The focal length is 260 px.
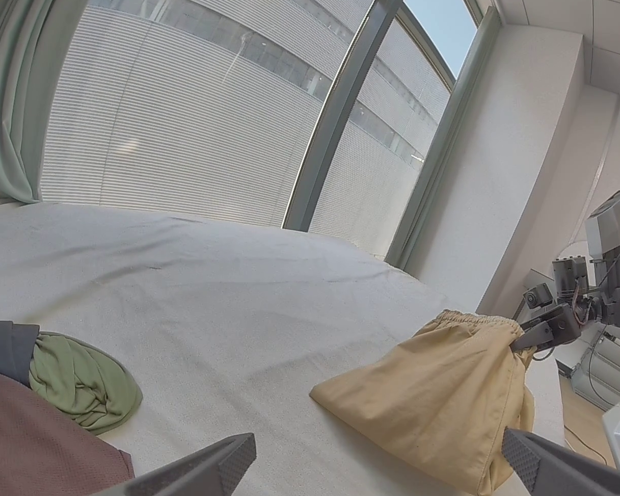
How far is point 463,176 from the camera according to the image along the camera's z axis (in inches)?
76.15

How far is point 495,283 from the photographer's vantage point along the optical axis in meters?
1.856

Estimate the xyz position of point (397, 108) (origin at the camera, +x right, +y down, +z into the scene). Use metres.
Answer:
(0.574, -1.022, 1.766)

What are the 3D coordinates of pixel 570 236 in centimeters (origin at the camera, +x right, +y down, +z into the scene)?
(238.8, -24.2, 173.5)

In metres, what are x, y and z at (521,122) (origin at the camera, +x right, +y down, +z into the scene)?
(1.584, -1.108, 1.618)

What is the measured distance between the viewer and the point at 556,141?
1560mm

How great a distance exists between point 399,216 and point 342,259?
1.203 meters

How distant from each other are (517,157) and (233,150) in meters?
1.981

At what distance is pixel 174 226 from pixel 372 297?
0.725 m

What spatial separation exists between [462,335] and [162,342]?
42.0 centimetres

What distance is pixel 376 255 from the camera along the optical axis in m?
2.212

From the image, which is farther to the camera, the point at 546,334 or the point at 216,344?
the point at 216,344

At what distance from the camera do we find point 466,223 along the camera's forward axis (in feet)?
6.232

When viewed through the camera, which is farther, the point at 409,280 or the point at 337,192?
the point at 337,192

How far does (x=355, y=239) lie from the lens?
2028mm

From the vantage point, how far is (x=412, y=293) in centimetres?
101.9

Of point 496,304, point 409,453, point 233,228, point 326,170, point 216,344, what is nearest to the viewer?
point 409,453

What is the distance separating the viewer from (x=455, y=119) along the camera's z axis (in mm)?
1896

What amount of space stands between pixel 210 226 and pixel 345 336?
78.8 cm

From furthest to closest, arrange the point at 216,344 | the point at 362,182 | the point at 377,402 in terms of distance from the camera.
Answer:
the point at 362,182 → the point at 216,344 → the point at 377,402

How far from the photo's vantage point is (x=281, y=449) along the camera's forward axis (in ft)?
0.772

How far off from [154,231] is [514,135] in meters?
2.377
